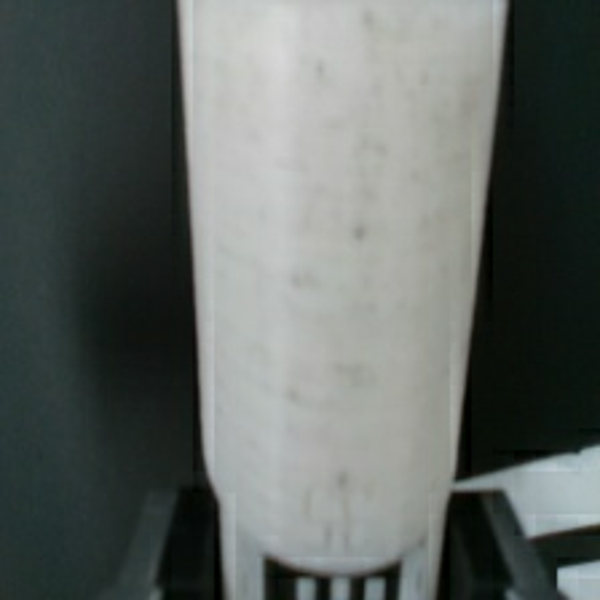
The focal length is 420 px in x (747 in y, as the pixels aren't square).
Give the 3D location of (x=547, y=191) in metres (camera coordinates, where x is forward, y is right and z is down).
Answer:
(0.090, 0.052, -0.012)

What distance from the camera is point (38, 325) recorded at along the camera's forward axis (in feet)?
0.326

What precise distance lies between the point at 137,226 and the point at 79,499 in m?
0.044

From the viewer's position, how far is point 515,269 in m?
0.093

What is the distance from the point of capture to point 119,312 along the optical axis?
9.8 cm

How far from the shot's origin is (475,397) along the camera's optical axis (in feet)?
0.323

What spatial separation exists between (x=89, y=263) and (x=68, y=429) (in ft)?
0.082

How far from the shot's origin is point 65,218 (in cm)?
9.5

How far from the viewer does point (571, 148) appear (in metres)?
0.089

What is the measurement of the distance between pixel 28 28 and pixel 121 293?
0.119 feet

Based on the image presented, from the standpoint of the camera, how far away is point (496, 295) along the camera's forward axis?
0.094 m

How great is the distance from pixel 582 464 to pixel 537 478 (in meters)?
0.011

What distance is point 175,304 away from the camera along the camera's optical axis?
9.8 cm

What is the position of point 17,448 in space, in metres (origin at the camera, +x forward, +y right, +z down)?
(0.105, -0.071, 0.021)

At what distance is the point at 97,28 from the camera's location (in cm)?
8.8

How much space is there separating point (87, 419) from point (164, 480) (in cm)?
2.0

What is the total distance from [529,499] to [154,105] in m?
0.100

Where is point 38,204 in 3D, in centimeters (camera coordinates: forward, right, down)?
(9.5, -5.9, -1.1)
